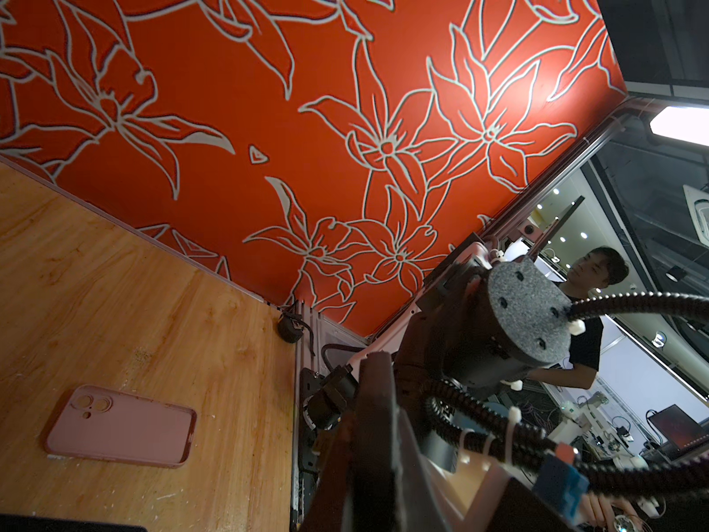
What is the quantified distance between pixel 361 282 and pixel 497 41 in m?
0.605

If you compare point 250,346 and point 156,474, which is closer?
point 156,474

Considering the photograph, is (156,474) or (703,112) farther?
(703,112)

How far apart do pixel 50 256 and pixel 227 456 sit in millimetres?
388

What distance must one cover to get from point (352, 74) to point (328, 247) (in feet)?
1.218

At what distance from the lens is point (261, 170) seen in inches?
25.72

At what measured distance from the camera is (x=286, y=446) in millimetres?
531

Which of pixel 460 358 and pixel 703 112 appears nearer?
pixel 460 358

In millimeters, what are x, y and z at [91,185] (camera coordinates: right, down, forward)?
(-536, -155, 625)

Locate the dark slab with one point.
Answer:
(50, 522)

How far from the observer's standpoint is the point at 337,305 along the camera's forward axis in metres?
0.890

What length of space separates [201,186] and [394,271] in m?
0.520

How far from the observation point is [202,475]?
417mm

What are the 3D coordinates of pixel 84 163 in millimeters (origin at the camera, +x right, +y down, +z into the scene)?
(-531, -189, 602)

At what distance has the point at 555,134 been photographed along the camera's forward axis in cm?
69.4

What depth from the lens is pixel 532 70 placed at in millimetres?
612

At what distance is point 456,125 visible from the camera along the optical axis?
655 mm

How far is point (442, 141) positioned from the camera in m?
0.670
